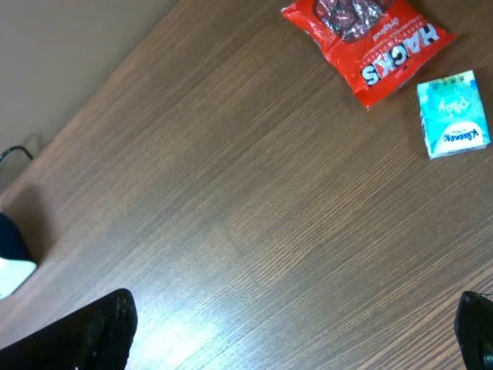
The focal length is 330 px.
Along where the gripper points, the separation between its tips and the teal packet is 23.7 centimetres.
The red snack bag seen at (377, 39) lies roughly 32.5 centimetres from the fingertips.
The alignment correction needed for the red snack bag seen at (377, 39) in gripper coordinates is 8.3 centimetres to the right and 6.5 centimetres up.
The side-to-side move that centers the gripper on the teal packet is 15.0 centimetres to the right.
